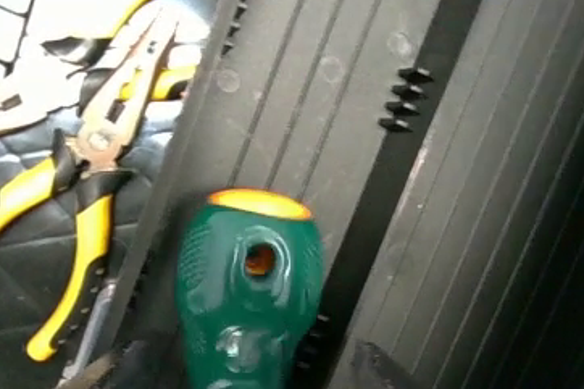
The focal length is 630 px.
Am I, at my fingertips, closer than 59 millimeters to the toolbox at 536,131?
no

